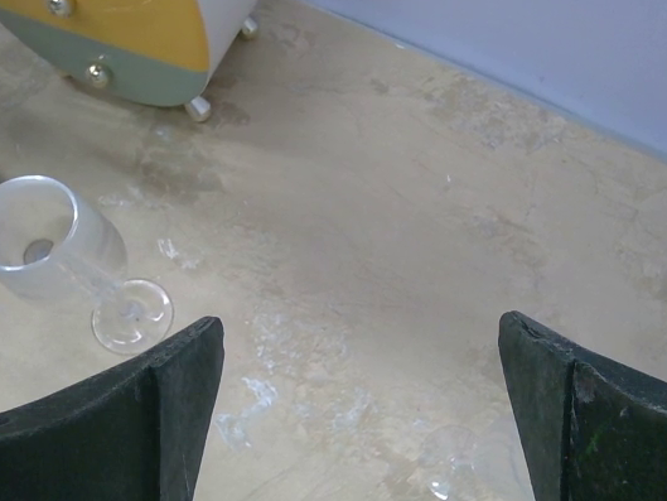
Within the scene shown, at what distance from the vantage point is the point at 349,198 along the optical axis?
19.62 inches

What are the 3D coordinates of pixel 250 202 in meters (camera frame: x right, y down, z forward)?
(-0.081, -0.047, 0.492)

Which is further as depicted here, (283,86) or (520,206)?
(283,86)

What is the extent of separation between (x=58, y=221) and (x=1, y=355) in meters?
0.192

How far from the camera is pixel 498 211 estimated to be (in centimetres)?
49.9

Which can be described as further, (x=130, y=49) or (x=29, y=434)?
(x=130, y=49)

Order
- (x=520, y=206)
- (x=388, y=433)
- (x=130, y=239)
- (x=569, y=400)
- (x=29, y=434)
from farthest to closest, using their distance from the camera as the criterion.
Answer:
(x=520, y=206), (x=130, y=239), (x=388, y=433), (x=569, y=400), (x=29, y=434)

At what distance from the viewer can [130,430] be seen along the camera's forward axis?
9.3 centimetres

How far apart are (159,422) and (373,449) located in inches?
12.94

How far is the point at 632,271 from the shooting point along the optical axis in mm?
476

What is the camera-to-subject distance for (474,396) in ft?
1.379

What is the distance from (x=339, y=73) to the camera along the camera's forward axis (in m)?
0.566

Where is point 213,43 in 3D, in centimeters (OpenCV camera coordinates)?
(-9.9, -17.1, 42.1)

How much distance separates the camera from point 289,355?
1.413 feet

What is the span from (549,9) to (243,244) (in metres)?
0.388

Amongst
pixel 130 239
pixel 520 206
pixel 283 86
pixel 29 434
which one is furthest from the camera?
pixel 283 86

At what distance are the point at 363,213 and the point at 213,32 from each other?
0.677 feet

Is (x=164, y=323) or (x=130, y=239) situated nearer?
(x=164, y=323)

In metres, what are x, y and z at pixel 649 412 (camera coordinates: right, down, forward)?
(0.047, 0.024, 0.070)

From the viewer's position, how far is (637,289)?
468 mm

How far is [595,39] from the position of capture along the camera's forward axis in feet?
1.640

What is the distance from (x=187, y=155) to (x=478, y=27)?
13.71 inches

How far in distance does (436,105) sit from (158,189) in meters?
0.310
